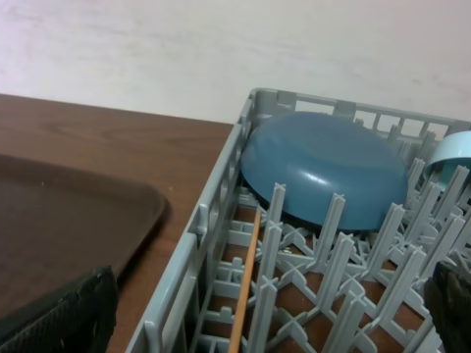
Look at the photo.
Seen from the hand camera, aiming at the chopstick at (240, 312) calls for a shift down.
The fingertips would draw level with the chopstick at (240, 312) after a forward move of 11.1 cm.
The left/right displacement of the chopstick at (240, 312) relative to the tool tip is 2.1 cm to the left.
